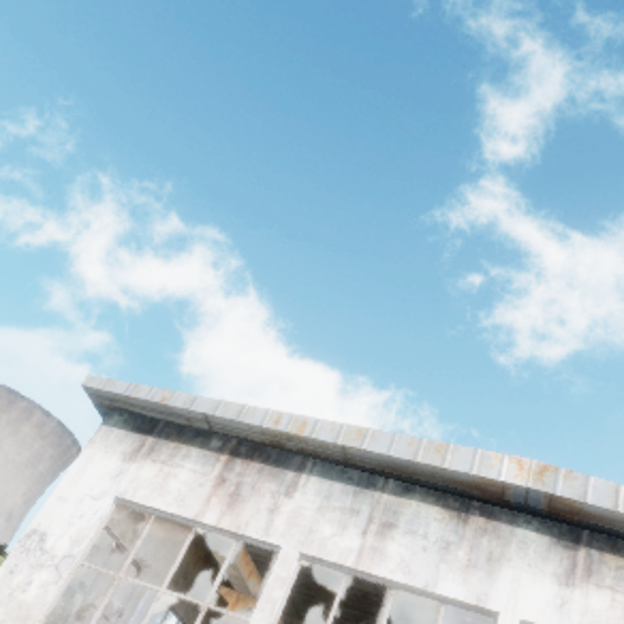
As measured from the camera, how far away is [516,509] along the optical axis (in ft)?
42.4

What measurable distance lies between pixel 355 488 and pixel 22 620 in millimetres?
6361

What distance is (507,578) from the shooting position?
11897mm

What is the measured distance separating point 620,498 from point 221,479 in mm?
7729

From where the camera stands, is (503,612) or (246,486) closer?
(503,612)

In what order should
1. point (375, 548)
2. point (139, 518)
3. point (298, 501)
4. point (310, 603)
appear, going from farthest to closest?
point (310, 603)
point (139, 518)
point (298, 501)
point (375, 548)

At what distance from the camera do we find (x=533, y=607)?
37.7 ft

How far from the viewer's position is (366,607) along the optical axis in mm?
20301

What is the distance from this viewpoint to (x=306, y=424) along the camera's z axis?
14.1m

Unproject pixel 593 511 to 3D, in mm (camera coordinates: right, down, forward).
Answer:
(5161, 3648, 12021)

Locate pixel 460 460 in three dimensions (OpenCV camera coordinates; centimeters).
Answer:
(291, 285, 1291)

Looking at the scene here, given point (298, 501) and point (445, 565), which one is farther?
point (298, 501)

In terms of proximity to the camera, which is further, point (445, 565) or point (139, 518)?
point (139, 518)

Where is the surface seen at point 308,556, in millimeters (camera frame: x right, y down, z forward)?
(33, 4567, 12940)

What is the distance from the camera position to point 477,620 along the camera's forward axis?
59.2ft

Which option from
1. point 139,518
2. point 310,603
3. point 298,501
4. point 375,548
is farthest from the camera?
point 310,603

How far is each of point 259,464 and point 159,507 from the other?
2092mm

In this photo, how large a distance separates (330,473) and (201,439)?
9.71 feet

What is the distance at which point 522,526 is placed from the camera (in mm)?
12463

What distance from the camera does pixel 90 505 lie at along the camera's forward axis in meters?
14.4

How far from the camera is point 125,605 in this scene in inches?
698

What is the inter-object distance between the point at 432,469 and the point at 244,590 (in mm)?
6511

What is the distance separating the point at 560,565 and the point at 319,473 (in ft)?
16.1
